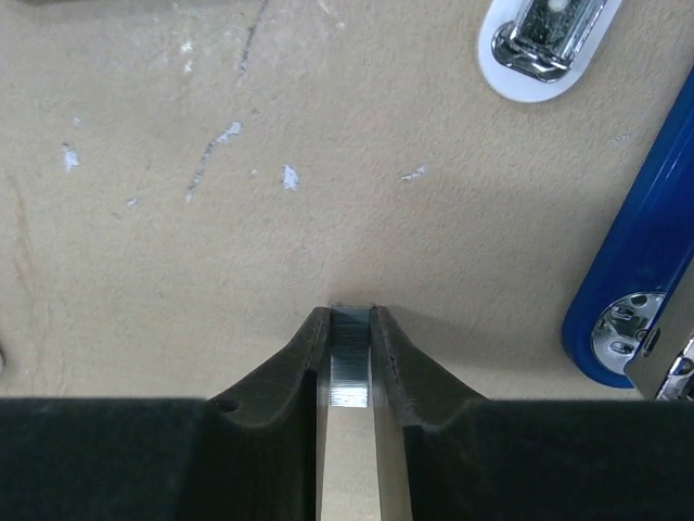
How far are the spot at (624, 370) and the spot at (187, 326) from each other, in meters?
0.143 meters
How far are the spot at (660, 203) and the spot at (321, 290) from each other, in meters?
0.100 meters
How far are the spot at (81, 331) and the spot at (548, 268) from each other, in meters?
0.165 meters
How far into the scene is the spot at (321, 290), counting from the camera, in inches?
6.1 inches
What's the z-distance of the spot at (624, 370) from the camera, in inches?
5.5 inches
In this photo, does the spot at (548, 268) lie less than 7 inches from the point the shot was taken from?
Yes
